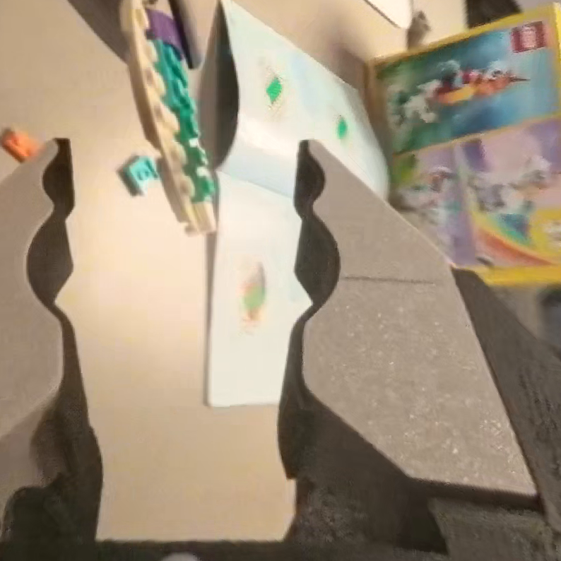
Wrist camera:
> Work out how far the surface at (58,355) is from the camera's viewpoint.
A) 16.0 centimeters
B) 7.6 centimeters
B
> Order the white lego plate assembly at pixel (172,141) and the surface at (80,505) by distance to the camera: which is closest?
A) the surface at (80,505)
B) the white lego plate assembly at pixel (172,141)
B
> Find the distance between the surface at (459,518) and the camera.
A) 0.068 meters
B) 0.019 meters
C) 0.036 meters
A
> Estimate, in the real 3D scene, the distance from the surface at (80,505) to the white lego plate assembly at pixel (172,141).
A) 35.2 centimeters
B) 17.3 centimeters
B
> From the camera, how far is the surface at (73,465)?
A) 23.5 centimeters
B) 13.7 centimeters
A
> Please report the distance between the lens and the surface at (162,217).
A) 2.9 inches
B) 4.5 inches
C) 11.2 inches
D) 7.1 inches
C
